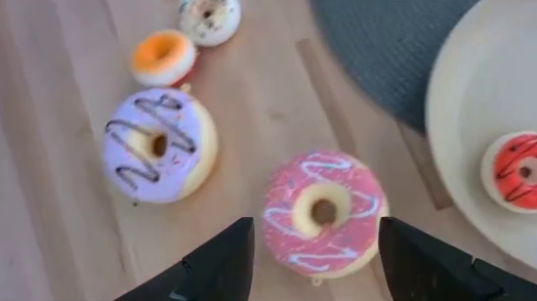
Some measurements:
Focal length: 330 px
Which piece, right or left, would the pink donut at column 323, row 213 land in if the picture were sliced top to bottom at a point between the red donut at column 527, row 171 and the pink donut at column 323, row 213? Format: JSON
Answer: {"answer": "left"}
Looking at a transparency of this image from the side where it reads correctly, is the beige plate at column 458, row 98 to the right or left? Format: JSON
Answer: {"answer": "right"}
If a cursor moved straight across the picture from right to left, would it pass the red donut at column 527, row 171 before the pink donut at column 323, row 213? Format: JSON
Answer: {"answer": "yes"}
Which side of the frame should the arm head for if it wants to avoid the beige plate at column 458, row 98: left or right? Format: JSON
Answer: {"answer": "left"}
